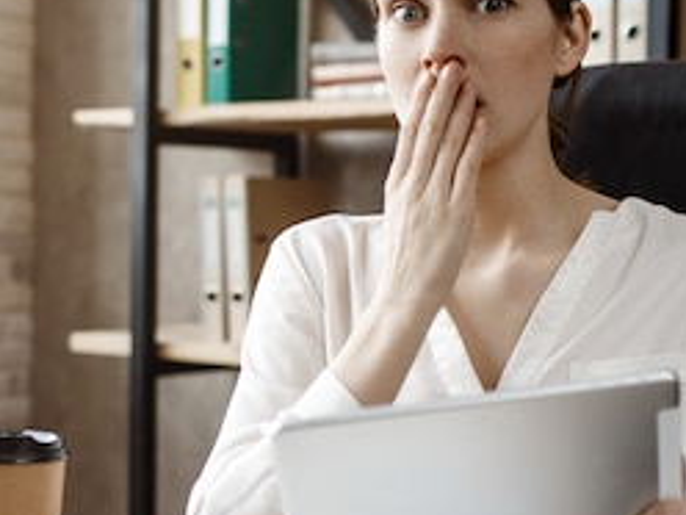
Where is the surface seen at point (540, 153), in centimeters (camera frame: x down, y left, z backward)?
(-10, -19, -157)

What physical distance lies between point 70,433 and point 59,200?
520 millimetres

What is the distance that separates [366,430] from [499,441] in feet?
0.26

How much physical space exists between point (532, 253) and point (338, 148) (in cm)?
164

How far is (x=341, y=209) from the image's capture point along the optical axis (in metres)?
3.17

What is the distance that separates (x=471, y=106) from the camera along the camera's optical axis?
57.6 inches

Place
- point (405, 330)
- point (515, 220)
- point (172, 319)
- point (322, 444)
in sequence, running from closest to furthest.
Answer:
point (322, 444)
point (405, 330)
point (515, 220)
point (172, 319)

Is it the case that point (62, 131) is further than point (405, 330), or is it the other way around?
point (62, 131)

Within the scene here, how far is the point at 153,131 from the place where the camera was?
9.55ft

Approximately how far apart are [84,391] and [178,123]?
861 millimetres

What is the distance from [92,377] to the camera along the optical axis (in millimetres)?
3502

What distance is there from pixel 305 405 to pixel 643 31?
1.28 metres

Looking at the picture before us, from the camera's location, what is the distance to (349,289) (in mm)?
1553

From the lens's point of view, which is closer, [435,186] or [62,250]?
[435,186]

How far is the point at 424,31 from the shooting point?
4.87ft

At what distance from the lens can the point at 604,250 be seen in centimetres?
152

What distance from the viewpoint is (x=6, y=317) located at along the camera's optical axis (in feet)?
11.7

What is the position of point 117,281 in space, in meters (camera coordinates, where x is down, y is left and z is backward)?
(0.05, 0.49, -3.48)

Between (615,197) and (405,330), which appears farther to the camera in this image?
(615,197)

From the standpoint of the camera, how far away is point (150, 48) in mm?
2889

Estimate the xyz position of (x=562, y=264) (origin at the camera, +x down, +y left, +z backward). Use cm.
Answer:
(1, -20, -152)

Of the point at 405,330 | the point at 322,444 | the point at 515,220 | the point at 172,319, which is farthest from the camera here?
the point at 172,319

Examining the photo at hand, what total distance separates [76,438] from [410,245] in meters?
2.29
